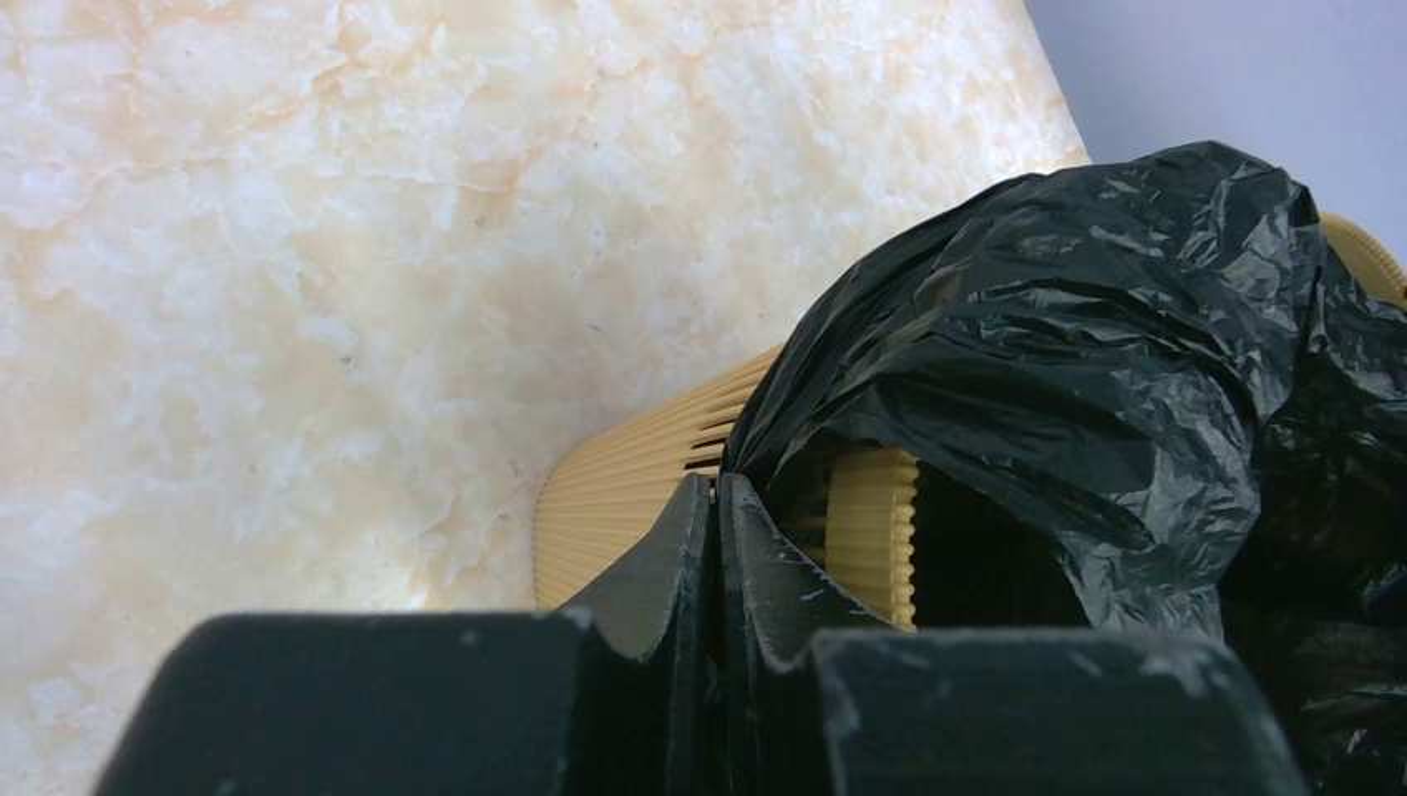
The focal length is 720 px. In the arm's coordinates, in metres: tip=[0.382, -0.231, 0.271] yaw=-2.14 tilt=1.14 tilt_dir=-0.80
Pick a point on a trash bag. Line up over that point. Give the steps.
Trash bag: at (1087, 340)
Where the gripper would land: (715, 491)
Gap right in the image ≈ 0.017 m
Gap up in the image ≈ 0.016 m
Image right, in the arm's axes = (cos(yaw), sin(yaw)) = (cos(-2.14), sin(-2.14)) = (-0.539, -0.842)
Image up, in the arm's axes = (-sin(yaw), cos(yaw)) = (0.842, -0.539)
Move = gap right * image right + gap up * image up = 0.017 * (-0.539, -0.842) + 0.016 * (0.842, -0.539) = (0.004, -0.023) m
New position = tip + move = (0.382, -0.231) + (0.004, -0.023) = (0.386, -0.254) m
Length of the move = sqrt(0.004^2 + (-0.023)^2) = 0.023 m
Lined up before the move (within 0.02 m)? 0.023 >= 0.02, so no
